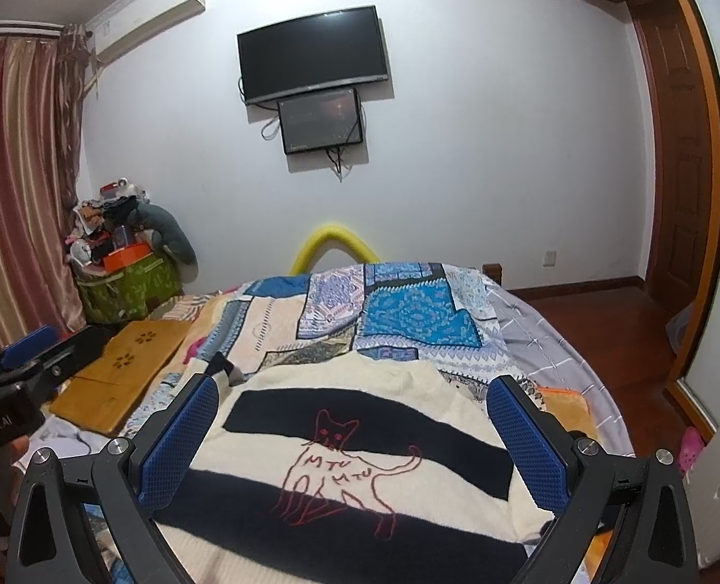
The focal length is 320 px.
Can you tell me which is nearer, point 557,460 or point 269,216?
point 557,460

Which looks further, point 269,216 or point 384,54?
point 269,216

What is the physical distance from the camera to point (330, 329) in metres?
0.778

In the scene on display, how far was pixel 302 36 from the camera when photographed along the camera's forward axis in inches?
47.10

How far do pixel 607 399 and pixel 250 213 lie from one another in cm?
175.2

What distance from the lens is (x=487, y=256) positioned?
170.9 centimetres

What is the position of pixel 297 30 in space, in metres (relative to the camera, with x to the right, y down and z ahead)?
(-0.302, -1.315, 1.179)

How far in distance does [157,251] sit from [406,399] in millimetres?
1747

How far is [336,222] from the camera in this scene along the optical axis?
167.3cm

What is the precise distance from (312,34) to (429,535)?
71.12 inches

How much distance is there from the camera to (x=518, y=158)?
4.815 ft

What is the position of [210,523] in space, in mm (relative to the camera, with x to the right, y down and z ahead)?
(-143, 225, 223)

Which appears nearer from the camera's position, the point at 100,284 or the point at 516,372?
the point at 516,372

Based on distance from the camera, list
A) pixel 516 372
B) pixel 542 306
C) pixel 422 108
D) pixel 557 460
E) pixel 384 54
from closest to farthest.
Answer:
1. pixel 557 460
2. pixel 516 372
3. pixel 384 54
4. pixel 422 108
5. pixel 542 306

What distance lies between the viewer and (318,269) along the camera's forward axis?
178.3 cm

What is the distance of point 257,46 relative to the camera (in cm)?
121.6

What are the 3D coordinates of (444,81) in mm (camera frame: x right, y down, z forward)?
(440, -1069, 1332)

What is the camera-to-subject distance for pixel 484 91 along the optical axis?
1333 millimetres

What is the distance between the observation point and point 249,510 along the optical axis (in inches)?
9.42

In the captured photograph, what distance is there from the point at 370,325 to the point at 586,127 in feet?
5.886

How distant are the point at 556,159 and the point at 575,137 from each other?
0.690 feet

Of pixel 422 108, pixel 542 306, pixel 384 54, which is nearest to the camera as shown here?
pixel 384 54

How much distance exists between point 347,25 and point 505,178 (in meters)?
1.150
